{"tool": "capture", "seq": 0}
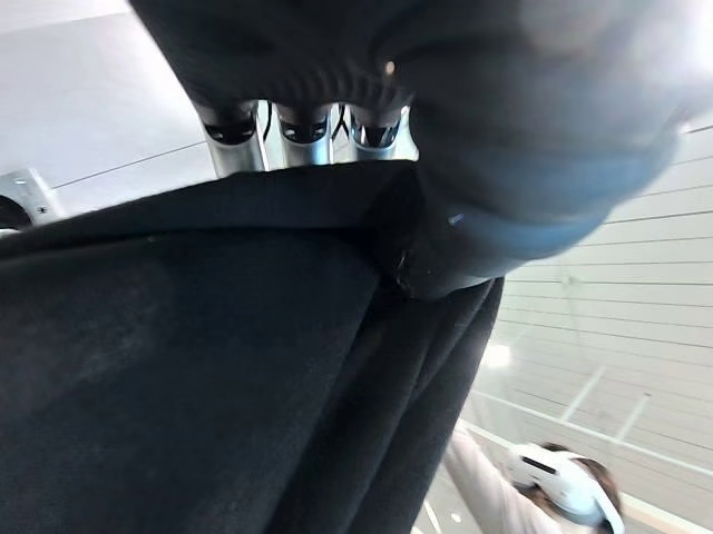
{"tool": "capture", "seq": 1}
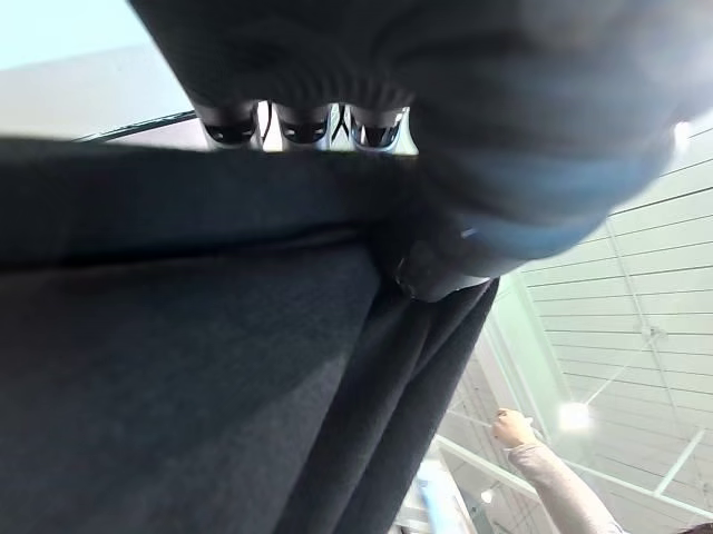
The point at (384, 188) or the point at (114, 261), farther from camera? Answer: The point at (384, 188)
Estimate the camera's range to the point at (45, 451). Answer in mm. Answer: 61 millimetres
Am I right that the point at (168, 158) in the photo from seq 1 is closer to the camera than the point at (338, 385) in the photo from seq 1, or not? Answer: Yes
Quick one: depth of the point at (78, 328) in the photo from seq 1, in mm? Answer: 71 millimetres
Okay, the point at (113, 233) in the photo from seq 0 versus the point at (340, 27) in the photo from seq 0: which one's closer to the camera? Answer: The point at (340, 27) in the photo from seq 0
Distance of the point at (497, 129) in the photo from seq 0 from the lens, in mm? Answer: 61 millimetres
